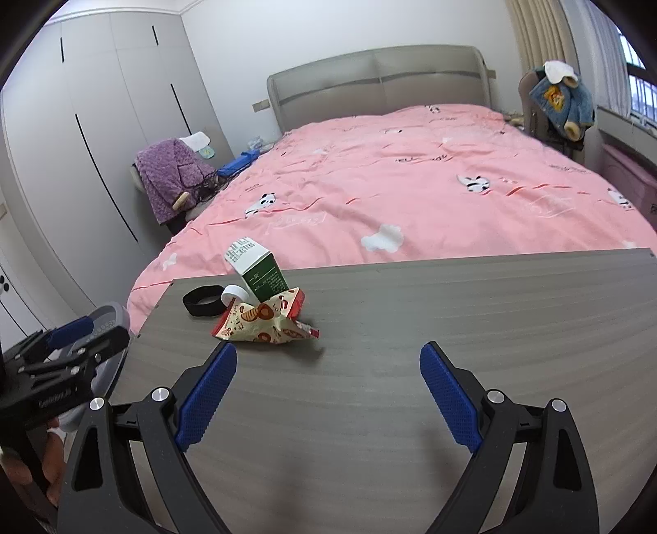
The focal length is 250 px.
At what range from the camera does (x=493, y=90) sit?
1370 millimetres

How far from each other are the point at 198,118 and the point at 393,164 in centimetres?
213.1

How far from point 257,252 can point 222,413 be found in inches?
5.52

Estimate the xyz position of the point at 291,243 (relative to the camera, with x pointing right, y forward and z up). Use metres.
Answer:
(-0.074, 0.486, 0.061)

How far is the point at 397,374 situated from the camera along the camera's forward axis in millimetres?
171

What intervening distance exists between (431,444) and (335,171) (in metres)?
0.747

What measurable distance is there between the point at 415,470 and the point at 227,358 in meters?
0.131

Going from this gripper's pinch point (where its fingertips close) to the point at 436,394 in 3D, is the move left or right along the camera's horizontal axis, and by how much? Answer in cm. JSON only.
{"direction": "right", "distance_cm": 4.4}

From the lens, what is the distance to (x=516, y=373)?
13.8 cm

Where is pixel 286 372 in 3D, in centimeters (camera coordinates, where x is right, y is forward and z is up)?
(-3.5, 19.7, -8.1)

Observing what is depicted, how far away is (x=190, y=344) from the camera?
247 mm

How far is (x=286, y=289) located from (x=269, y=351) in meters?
0.059

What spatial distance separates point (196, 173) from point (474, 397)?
5.191ft

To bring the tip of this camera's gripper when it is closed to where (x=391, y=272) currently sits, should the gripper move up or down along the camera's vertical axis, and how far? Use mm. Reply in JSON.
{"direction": "up", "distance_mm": 39}

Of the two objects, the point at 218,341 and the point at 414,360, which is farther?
the point at 218,341

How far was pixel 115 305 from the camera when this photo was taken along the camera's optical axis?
0.317 meters

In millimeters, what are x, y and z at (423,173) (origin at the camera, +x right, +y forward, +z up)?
(233, 556, 248)

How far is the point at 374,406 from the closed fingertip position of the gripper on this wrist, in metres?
0.069

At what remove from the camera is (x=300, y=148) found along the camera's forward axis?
1.200 m

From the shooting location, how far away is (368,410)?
0.512 ft

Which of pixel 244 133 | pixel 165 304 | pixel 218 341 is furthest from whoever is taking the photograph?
pixel 244 133

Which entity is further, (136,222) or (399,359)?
(136,222)

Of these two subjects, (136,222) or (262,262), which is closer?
(262,262)

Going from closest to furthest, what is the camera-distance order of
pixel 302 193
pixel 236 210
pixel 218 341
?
pixel 218 341 → pixel 302 193 → pixel 236 210

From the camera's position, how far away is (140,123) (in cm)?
115.9

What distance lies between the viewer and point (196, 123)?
1763 millimetres

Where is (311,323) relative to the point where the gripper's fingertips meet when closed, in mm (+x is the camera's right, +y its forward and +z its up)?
(-17, 100, -8)
